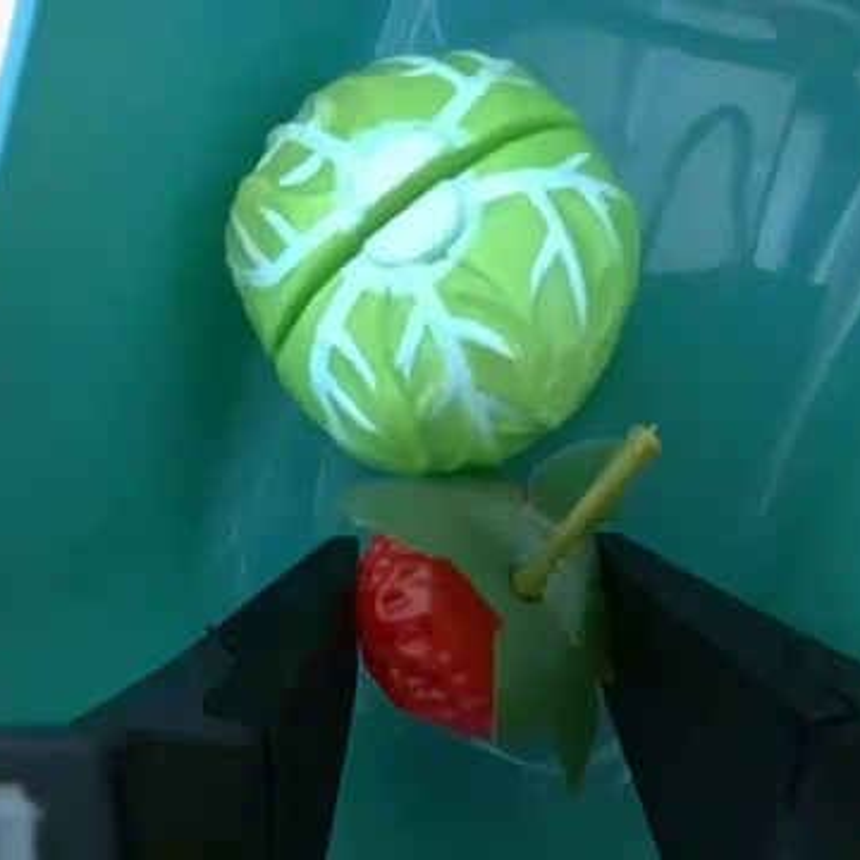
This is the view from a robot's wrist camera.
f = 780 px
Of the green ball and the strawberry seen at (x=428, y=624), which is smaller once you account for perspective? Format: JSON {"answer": "strawberry"}
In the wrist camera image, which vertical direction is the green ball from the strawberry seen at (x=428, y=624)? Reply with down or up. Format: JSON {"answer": "up"}
